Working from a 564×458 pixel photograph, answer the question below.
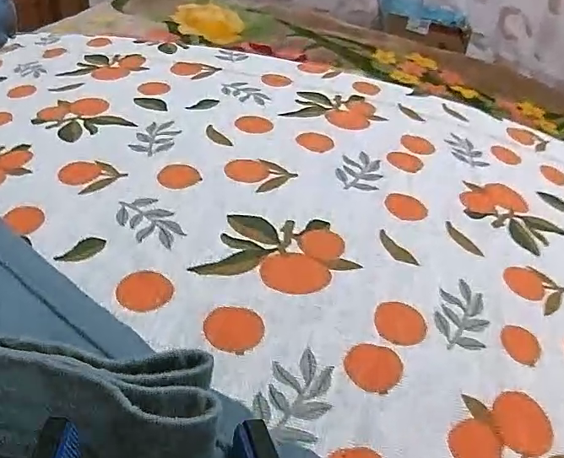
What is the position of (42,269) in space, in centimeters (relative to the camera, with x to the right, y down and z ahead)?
(-8.8, 1.4, 18.4)

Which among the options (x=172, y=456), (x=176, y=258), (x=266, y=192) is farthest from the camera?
(x=266, y=192)

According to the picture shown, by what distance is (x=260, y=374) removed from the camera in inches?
6.50

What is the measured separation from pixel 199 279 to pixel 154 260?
2.0 centimetres

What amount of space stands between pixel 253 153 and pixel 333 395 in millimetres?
140

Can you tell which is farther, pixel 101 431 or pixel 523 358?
pixel 523 358

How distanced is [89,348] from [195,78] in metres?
0.23

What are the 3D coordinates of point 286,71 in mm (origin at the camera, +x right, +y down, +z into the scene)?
(7, -108, 359)

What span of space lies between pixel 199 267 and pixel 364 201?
0.09 meters

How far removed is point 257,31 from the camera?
1.26 m

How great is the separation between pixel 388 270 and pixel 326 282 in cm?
2.8

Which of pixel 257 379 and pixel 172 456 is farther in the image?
pixel 257 379

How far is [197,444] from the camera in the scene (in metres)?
0.12

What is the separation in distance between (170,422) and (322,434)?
0.06 metres

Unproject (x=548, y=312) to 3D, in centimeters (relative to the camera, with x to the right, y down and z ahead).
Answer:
(11.5, 3.0, 20.6)

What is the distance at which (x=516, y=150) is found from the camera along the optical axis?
315mm

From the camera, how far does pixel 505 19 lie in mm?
1767

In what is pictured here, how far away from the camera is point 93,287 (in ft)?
0.61

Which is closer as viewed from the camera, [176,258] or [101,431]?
[101,431]

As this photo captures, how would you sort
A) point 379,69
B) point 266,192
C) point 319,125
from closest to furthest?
point 266,192 → point 319,125 → point 379,69

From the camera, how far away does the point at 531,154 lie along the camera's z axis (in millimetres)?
314

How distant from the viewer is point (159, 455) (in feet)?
0.38

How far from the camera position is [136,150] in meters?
0.26
